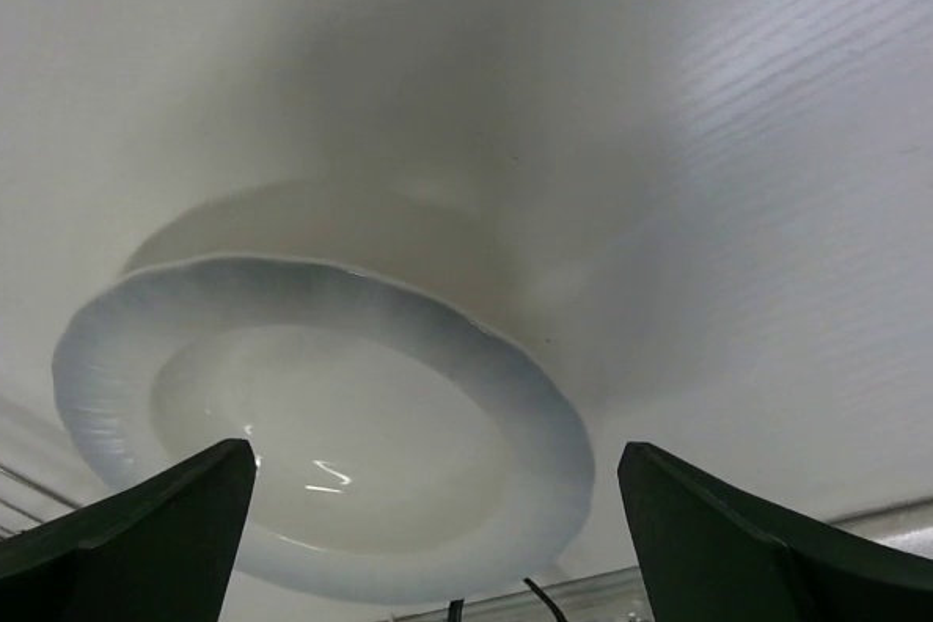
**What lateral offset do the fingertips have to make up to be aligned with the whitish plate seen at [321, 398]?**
left by 4.2 centimetres

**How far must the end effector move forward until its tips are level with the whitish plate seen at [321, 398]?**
6.2 centimetres

